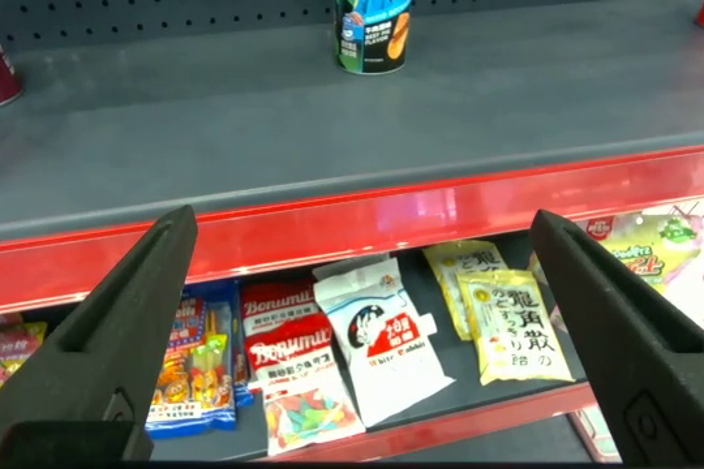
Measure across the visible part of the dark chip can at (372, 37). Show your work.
True size ~ 6.2 cm
Edges: (337, 37), (408, 37)
Apparent size = 408 - 337 = 71 px
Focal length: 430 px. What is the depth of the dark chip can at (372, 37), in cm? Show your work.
Depth = focal length * true size / apparent size = 430 * 6.2 / 71 = 37.5 cm
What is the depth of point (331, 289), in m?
0.658
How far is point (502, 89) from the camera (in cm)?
35.9
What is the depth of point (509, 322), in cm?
65.7
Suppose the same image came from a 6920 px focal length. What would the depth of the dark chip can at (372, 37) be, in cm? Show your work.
Depth = focal length * true size / apparent size = 6920 * 6.2 / 71 = 604.3 cm
